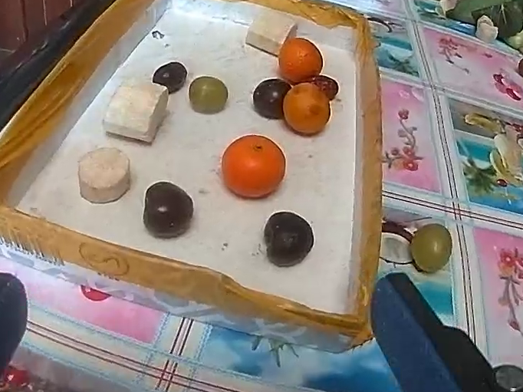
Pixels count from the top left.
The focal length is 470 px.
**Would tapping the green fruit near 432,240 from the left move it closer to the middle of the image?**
no

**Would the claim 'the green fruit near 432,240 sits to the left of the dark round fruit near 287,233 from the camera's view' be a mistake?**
yes

